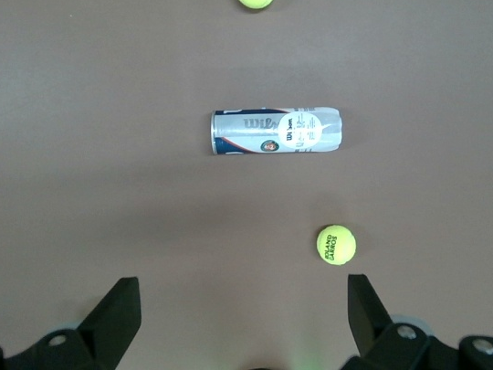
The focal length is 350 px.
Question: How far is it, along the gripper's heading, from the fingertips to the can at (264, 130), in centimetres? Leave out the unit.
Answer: 41.0

